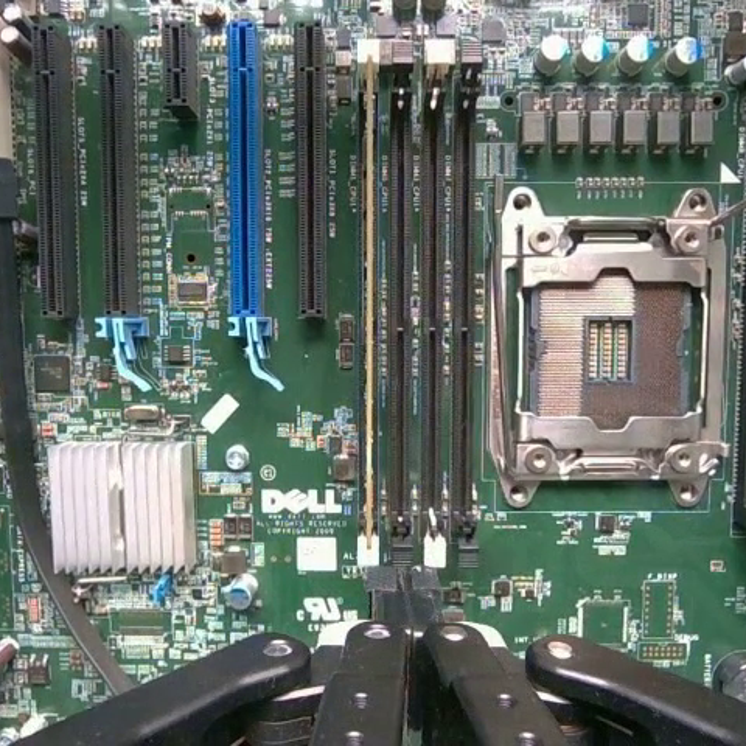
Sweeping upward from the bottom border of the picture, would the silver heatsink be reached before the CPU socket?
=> yes
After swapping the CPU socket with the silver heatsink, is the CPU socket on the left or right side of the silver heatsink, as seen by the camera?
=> left
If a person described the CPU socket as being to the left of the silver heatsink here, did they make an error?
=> yes
